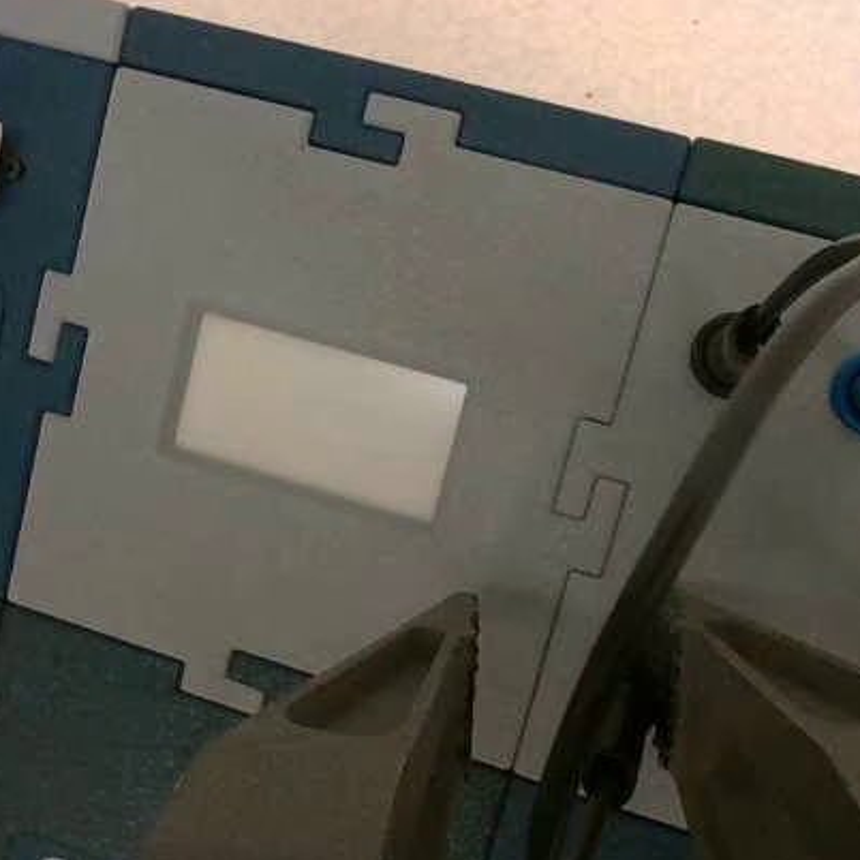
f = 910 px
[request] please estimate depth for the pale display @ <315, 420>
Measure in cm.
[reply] About 15.3cm.
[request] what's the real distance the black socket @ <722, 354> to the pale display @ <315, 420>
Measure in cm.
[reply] About 6.7cm.
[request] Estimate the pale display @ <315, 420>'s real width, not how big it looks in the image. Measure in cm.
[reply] About 2.4cm.
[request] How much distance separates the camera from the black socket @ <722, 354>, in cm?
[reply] About 14.0cm.
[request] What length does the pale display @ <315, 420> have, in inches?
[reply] About 1.9in.
